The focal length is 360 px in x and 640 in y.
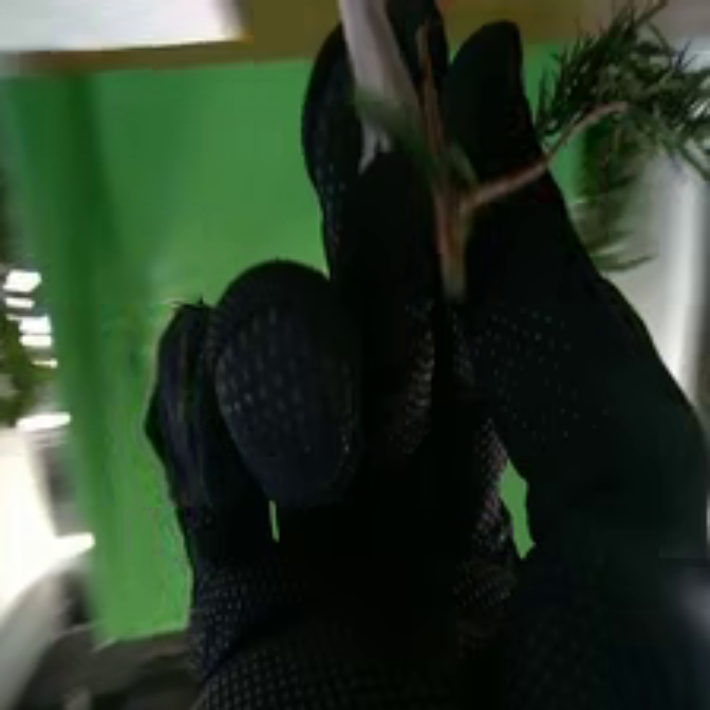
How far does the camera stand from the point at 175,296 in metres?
1.172

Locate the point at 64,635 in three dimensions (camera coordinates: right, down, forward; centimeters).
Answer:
(-234.8, 127.6, 284.1)

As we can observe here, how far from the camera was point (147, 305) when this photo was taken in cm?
116.9

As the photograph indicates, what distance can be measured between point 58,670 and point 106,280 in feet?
8.330

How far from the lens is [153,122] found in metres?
1.114

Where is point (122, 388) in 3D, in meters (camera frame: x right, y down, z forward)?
(-0.785, 0.067, 1.181)

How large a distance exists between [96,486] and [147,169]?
0.621 m

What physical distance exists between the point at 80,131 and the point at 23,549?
8.214 feet

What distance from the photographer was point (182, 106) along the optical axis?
43.65 inches

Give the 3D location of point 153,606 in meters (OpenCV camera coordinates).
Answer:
(-0.740, 0.519, 1.285)

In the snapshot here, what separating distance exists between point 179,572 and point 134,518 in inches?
7.30

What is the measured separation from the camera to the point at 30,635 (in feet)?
8.746

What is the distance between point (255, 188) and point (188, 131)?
22.4 cm

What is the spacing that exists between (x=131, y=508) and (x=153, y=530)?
84 millimetres

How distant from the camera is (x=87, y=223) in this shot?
3.623 feet

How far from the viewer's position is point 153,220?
3.743 feet

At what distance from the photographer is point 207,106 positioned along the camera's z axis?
1.105 metres

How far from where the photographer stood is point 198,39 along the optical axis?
0.321 metres
